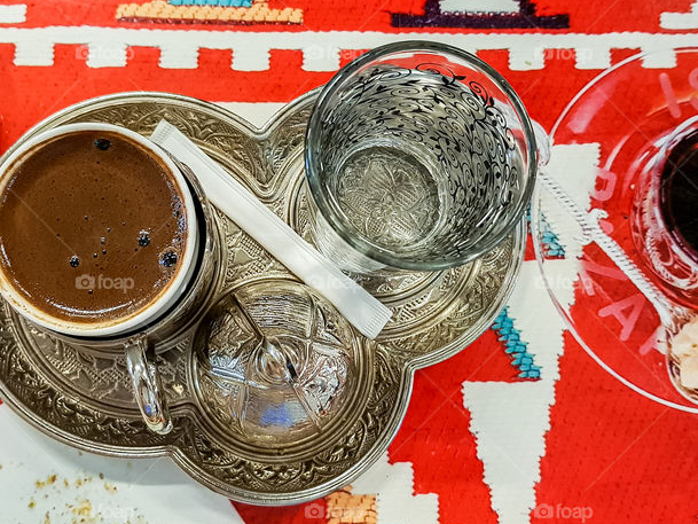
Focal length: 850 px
1. narrower than 30 millimeters, the empty glass cup?
no
2. Planning a pinch grasp on the ornate metal lid at (279, 367): how wide is it? Report lengths in mm.
53 millimeters
3. Estimate the camera's range to the empty glass cup. Report lengths in mm.
264 millimeters
4. Check whether the glass rim at (338, 217) measures more than 35 millimeters from side to side.
yes
5. How far off is the metal saucer from whoever took this picture? Report lengths in mm.
257 millimeters
